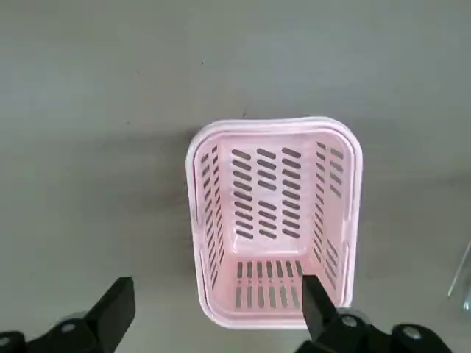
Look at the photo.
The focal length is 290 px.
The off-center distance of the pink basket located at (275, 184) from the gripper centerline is 2.9 inches right.
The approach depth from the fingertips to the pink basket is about 13.0 inches.
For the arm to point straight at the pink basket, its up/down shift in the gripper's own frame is 0.2 inches up.
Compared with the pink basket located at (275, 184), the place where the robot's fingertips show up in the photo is lower.
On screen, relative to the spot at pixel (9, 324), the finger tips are higher.
